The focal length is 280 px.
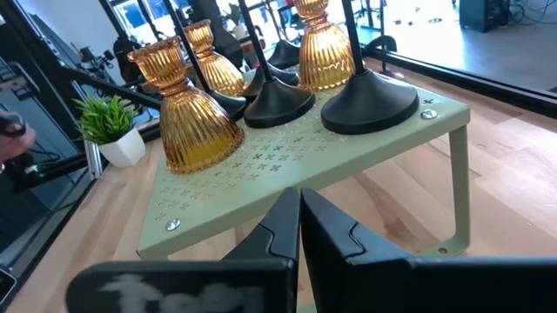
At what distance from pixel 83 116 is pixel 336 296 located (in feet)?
2.27

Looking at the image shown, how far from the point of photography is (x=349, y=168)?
0.17 metres

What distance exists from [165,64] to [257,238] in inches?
6.73

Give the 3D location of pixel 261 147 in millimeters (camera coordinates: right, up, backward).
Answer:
(-12, 6, -217)

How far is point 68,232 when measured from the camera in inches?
19.11

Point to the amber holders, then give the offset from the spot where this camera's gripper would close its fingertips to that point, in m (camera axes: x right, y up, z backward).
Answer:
(188, 122), offset (-0.075, 0.042, -0.097)

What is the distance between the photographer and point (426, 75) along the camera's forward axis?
548mm

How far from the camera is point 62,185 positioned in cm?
315.9

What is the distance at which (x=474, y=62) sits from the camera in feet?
8.14

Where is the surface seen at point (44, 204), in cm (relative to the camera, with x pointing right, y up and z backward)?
(-233.7, -50.5, -281.9)

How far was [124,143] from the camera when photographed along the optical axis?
62.4 centimetres

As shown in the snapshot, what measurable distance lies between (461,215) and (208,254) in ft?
0.87

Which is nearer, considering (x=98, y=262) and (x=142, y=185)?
(x=98, y=262)

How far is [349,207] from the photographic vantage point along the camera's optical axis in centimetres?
32.5

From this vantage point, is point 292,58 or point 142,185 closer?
point 292,58

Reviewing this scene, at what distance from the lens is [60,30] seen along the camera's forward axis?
3.01 metres

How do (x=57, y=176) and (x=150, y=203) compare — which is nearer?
(x=150, y=203)

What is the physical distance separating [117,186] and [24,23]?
1.328 feet
